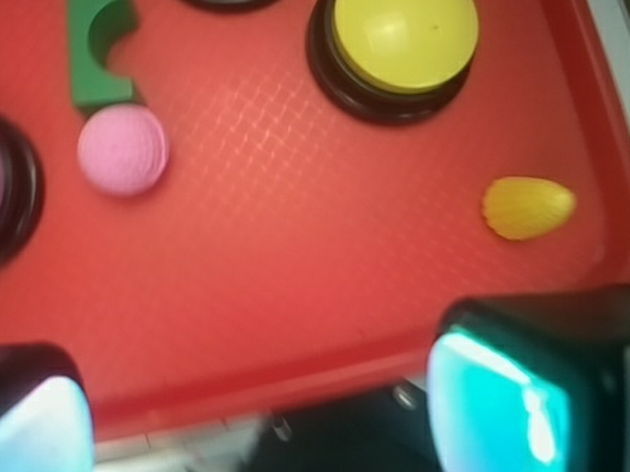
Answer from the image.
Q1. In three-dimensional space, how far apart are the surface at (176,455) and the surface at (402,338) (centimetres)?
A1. roughly 12.8 centimeters

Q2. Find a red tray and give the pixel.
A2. (302,267)

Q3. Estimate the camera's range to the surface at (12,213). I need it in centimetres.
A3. 20.6 centimeters, roughly.

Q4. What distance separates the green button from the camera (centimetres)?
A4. I can't find the green button in this picture.

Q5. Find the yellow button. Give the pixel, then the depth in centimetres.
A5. (398,34), 21.6 centimeters

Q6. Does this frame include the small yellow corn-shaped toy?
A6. Yes

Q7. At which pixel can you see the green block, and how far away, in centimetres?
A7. (100,40), 21.6 centimeters

